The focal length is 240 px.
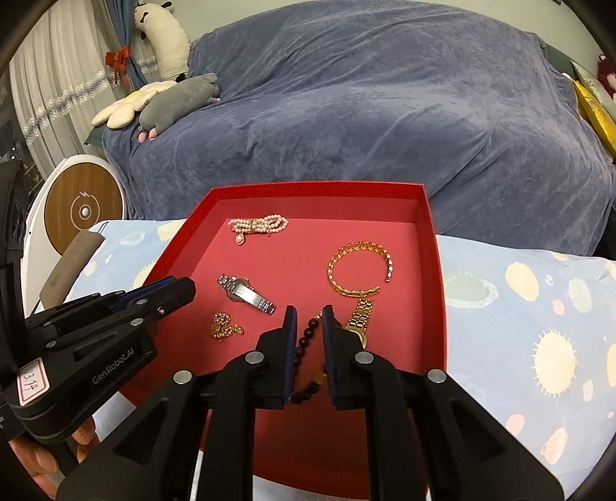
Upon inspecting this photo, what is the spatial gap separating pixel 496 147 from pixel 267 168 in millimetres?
673

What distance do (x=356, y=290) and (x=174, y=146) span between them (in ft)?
2.857

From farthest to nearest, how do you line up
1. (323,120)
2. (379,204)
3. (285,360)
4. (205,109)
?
(205,109), (323,120), (379,204), (285,360)

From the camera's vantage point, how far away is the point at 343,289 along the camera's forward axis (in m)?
0.194

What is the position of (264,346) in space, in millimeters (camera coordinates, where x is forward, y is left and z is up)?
(90, 18, -39)

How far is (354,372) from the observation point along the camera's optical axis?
75 millimetres

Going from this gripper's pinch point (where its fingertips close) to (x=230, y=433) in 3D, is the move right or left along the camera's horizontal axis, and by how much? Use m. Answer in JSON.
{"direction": "left", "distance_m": 0.021}

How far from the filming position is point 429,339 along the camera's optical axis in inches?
5.40

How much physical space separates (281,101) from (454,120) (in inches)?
22.28

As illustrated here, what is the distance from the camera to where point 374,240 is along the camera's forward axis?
0.754 ft

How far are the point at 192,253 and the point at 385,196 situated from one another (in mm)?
216

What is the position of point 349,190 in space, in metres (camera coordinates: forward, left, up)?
(0.229, -0.041, 0.059)

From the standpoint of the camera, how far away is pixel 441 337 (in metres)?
0.113

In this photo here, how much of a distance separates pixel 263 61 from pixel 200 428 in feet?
4.139

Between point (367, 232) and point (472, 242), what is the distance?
0.119 meters

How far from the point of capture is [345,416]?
0.131 m

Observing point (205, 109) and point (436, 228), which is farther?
point (205, 109)

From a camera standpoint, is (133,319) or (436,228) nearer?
(133,319)

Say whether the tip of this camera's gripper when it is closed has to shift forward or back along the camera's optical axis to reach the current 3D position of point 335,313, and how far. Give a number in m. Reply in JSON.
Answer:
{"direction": "forward", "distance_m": 0.059}

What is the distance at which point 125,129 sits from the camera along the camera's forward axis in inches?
30.77

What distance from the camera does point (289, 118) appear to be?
1.965ft

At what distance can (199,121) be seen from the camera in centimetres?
73.9

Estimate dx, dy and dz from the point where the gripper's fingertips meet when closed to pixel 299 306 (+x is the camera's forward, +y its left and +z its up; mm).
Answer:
(69, 8, -11)

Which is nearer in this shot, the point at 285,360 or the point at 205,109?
the point at 285,360

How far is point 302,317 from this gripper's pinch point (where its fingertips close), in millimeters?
65

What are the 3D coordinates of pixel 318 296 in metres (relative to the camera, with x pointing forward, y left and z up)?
(0.202, -0.009, -0.040)

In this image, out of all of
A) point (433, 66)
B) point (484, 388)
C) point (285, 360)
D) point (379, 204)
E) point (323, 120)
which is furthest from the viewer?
point (433, 66)
